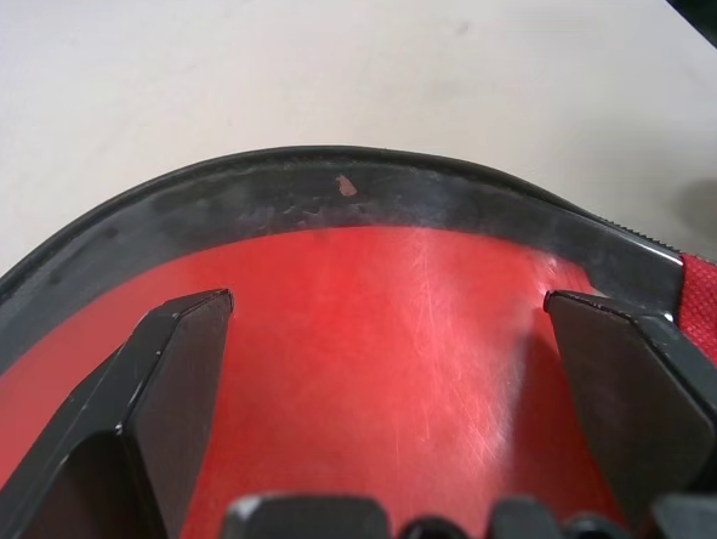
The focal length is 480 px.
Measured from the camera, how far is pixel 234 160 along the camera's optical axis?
0.454ft

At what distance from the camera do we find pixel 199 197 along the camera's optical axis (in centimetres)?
13.3

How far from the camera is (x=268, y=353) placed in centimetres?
10.9

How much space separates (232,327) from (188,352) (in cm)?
3.5

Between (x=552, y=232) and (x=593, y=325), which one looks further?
(x=552, y=232)

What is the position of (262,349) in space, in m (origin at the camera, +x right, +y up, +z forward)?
(-0.021, -0.018, 0.109)

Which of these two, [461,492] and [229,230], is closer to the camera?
[461,492]

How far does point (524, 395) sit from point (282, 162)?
8.8 cm

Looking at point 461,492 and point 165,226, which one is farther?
point 165,226

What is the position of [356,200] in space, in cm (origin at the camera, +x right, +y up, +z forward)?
(0.0, 1.9, 13.4)

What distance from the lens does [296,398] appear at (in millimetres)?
102

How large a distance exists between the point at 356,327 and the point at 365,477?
0.03 m

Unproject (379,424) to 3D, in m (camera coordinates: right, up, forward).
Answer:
(0.004, -0.032, 0.099)

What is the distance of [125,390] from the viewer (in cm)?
6.3

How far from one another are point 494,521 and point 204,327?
0.06 m

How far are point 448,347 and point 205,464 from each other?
56mm

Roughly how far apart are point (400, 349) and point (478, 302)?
0.073 feet

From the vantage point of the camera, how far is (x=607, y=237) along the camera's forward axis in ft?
0.39

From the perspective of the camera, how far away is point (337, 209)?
0.437 ft

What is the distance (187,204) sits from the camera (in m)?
0.13

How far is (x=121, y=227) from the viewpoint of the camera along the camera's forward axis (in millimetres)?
128
